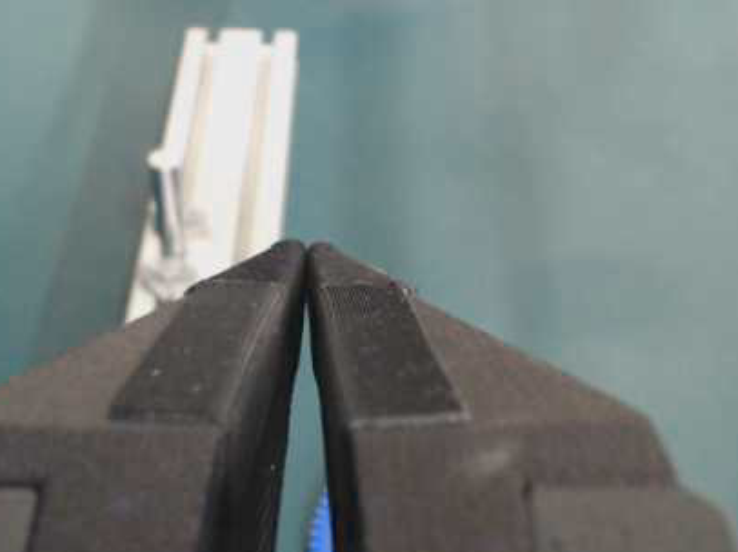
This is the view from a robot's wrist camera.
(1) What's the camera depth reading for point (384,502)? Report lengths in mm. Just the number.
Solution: 89
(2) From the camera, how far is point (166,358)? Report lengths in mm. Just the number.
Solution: 107
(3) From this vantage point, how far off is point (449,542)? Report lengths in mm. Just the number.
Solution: 86
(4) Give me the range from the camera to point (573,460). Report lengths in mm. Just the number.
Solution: 91
